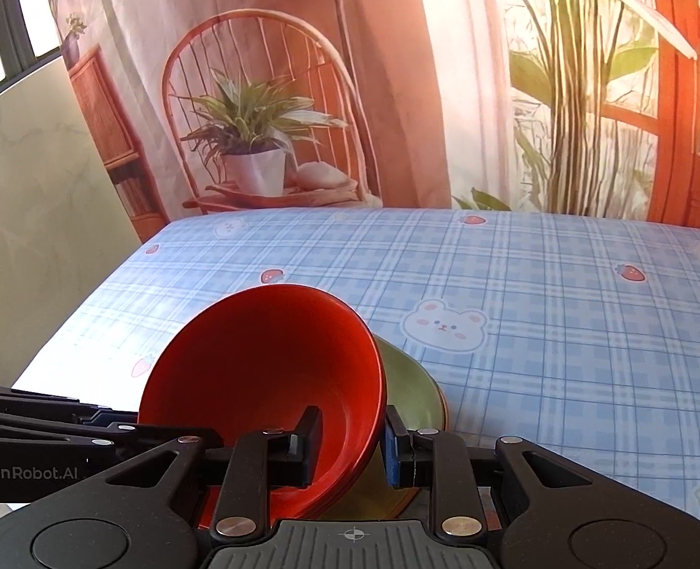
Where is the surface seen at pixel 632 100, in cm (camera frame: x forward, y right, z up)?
(32.6, 33.3, 23.0)

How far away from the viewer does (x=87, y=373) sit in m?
0.342

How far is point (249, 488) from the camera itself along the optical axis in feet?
0.213

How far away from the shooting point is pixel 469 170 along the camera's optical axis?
50.4cm

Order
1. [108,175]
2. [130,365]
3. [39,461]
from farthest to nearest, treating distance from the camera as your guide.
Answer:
[108,175] → [130,365] → [39,461]

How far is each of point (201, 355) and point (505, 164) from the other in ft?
1.479

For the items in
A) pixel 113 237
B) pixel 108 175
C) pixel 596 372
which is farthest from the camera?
pixel 113 237

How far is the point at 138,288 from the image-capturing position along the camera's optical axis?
1.504 ft

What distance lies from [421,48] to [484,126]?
13.0cm

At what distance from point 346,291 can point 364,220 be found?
13.8 centimetres

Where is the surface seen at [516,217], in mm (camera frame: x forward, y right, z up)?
(409, 191, 81)

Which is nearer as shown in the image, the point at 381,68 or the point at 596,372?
the point at 596,372

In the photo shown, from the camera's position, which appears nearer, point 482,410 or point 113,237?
point 482,410

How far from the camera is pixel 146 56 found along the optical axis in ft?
1.882

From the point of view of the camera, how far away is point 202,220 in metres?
0.597

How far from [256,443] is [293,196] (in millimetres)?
609

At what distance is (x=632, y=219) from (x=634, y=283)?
0.656 feet

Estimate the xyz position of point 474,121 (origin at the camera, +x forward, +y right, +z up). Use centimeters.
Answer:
(45.5, 16.2, 21.7)

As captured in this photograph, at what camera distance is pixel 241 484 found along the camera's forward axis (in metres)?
0.066

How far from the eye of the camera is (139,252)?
0.560 m

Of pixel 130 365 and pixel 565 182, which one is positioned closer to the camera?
pixel 130 365

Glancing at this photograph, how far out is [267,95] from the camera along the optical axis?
0.548 meters

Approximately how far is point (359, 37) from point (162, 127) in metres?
0.466
